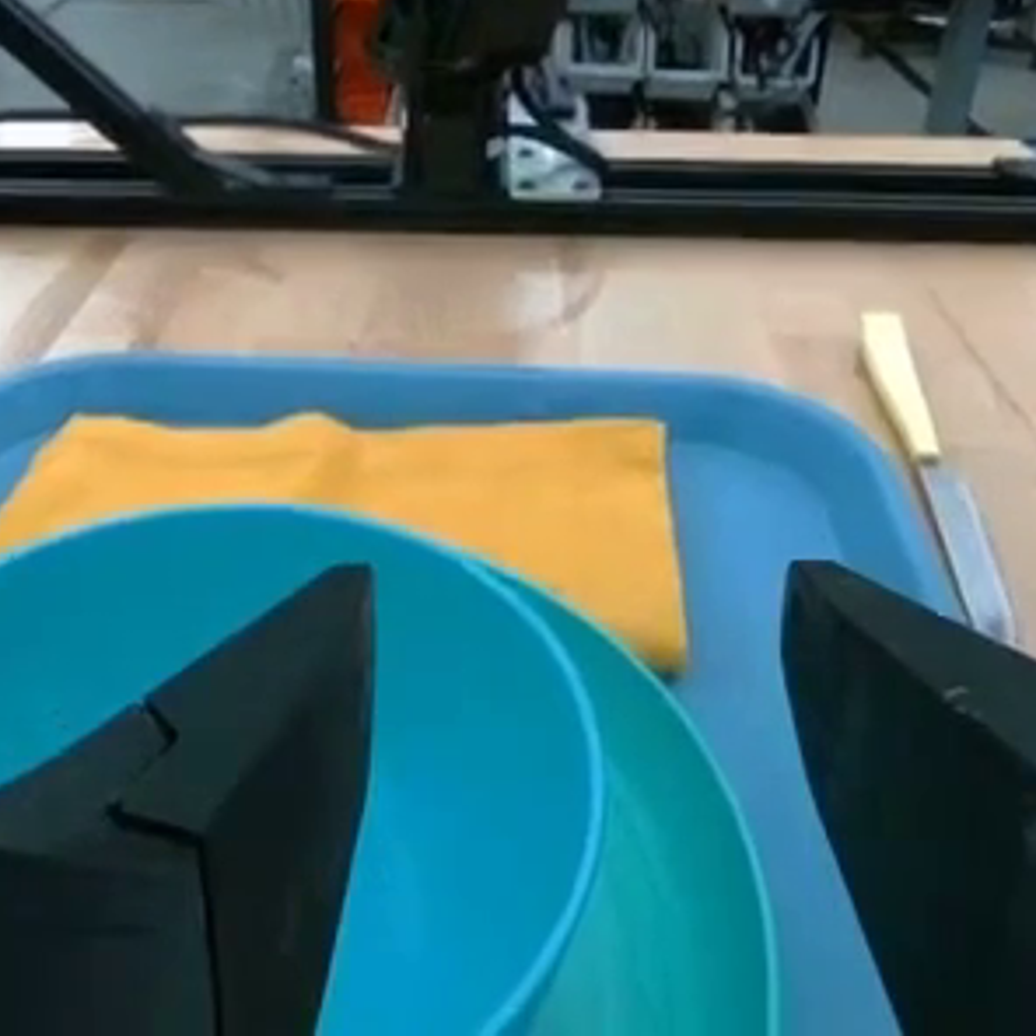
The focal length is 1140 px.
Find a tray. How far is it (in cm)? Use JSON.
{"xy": [785, 481], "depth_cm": 41.9}
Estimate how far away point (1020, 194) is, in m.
0.638
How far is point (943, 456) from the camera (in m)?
0.438
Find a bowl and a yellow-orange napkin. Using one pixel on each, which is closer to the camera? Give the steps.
Bowl: at (47, 638), depth: about 24.8 cm
Yellow-orange napkin: at (537, 495), depth: about 39.0 cm
Depths: 24.8 < 39.0
Closer to the camera: bowl
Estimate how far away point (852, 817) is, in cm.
9.1
